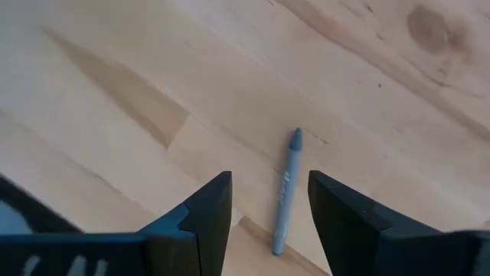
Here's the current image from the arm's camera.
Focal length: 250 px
Check whether the grey crayon at 289,179 sits less than 10 cm away from the jaw tips. Answer: yes
